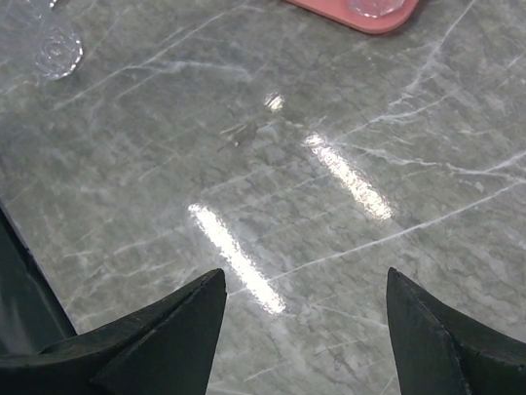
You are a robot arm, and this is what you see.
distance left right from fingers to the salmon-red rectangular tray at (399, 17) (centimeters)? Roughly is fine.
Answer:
right: 8 centimeters
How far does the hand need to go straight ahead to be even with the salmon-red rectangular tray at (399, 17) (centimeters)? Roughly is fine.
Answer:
30 centimeters
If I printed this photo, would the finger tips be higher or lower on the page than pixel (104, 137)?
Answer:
lower
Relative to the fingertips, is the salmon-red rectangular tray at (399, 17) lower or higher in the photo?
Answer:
higher
